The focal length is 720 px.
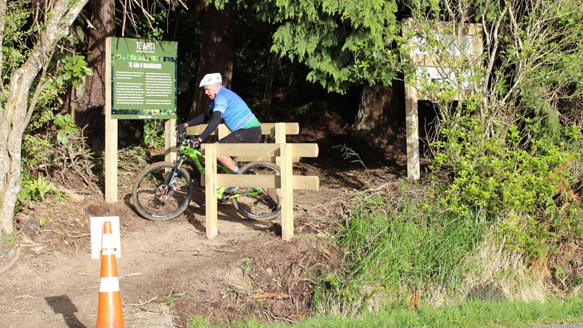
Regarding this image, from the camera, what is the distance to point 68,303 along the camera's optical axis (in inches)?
275

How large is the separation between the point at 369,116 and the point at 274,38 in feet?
16.3

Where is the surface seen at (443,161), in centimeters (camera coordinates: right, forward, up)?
(189, 887, 3)

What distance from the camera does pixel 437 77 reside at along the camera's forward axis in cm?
992

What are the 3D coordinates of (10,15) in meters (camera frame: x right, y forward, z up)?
(-3.41, 8.74, 1.81)

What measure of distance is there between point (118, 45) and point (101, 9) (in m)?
2.48

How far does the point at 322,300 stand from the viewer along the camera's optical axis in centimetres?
750

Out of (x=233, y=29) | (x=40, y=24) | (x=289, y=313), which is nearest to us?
(x=289, y=313)

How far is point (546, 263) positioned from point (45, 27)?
660cm

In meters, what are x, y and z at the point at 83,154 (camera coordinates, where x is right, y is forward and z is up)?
(-3.11, 10.74, 0.14)

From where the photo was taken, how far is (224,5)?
11.4 meters

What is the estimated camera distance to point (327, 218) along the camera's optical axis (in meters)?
9.03

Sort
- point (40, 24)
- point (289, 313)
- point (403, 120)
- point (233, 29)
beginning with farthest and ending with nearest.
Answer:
point (403, 120), point (233, 29), point (40, 24), point (289, 313)

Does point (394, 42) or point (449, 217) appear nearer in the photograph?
point (449, 217)

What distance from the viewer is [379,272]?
7.74 m

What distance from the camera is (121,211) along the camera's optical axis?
9617 millimetres

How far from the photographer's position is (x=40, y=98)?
9.08 m

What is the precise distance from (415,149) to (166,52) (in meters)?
3.79

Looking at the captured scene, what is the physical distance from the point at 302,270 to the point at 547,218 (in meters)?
3.28

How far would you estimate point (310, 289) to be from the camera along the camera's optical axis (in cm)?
776

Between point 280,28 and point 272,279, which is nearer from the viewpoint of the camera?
point 272,279

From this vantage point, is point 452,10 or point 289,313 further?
point 452,10

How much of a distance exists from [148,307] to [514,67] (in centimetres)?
763
